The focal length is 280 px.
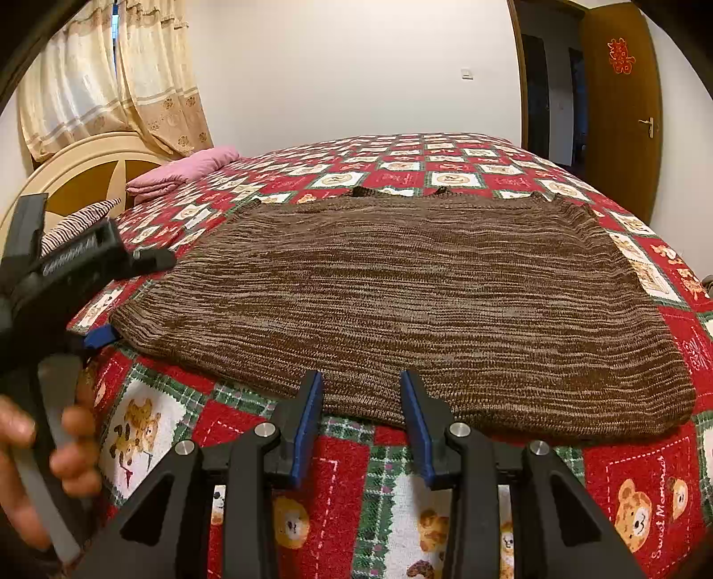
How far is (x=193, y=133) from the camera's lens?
1.38 m

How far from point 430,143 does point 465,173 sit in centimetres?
39.9

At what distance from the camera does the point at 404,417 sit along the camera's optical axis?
108 mm

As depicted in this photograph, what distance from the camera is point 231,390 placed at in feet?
0.44

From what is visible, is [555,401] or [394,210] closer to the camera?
[555,401]

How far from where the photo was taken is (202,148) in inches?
59.33

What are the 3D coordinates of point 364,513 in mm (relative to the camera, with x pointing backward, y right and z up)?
(-81, 2, -77)

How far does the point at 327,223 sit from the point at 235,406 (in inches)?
6.90

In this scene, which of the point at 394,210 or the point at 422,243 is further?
the point at 394,210

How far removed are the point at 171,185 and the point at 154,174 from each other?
249 millimetres

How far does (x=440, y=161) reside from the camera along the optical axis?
19.43 inches

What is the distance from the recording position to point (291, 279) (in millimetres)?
186

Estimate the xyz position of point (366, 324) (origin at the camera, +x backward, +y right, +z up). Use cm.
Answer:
(-14.7, 0.4, -0.9)

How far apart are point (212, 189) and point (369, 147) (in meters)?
0.51

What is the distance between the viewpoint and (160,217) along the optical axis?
566 mm

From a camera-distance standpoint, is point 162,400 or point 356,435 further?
point 162,400

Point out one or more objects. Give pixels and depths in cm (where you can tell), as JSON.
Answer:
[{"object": "brown door", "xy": [620, 111]}, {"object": "folded pink cloth", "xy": [187, 171], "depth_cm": 102.4}, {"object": "striped pillow", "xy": [75, 224]}, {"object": "brown knitted garment", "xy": [423, 302], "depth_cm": 15.3}]

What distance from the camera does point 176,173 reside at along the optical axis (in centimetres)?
99.7
